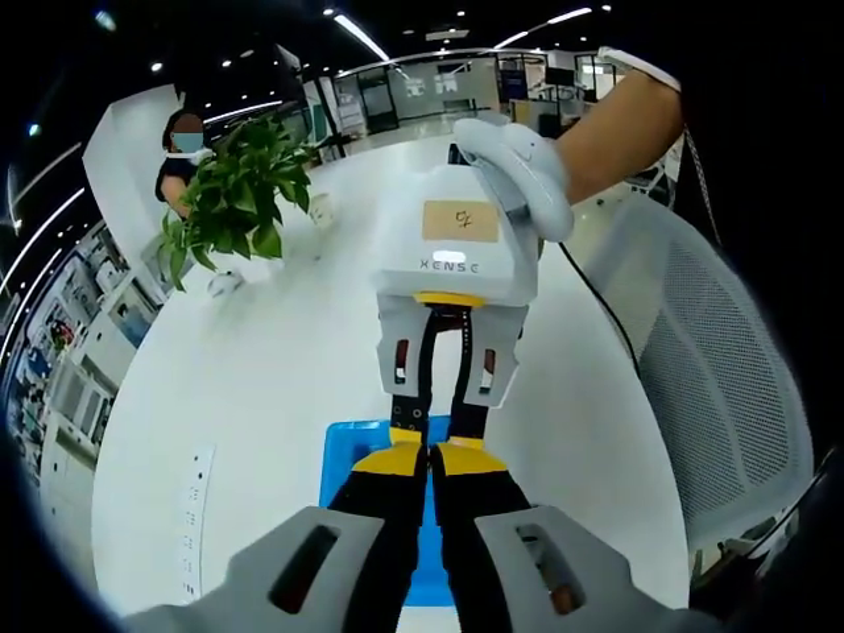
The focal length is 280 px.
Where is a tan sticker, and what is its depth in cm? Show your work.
Pixel: (462, 220)
Edges: (423, 220), (497, 222)
Span in the image = sqrt((497 - 423)**2 + (222 - 220)**2) = 74 px
Physical span ~ 2.6 cm
Distance = focal length * physical span / span in the image = 280 * 2.6 / 74 = 9.8 cm
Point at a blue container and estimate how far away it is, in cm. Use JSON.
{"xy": [350, 441], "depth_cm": 25.0}
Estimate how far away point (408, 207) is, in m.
0.095
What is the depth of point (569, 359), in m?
0.299
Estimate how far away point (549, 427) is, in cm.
25.0
